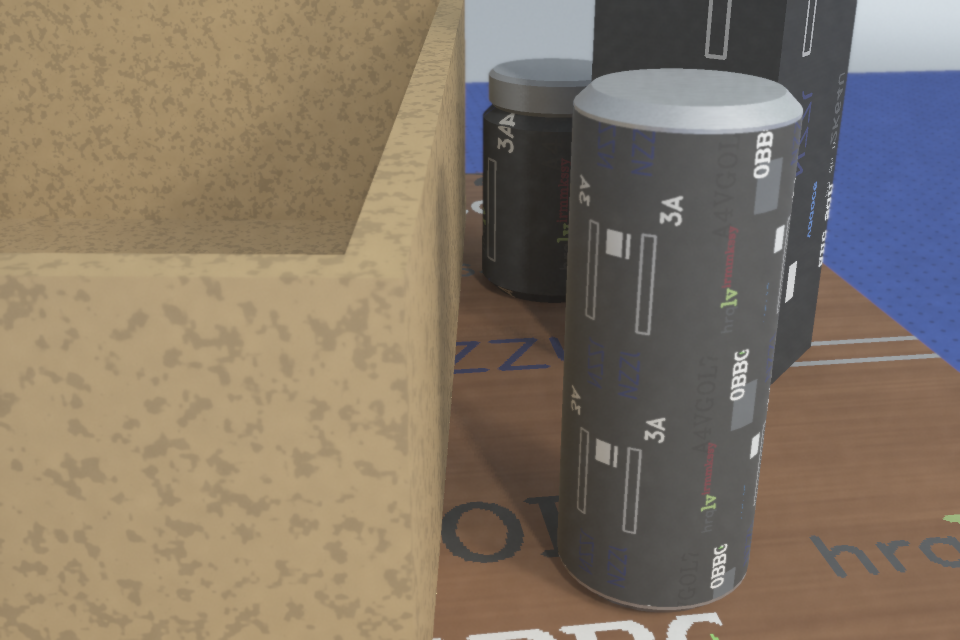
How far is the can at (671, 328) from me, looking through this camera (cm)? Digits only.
24.9

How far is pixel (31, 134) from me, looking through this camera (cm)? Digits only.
56.5

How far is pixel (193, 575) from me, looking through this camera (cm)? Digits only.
20.1

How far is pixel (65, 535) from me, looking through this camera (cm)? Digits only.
19.8

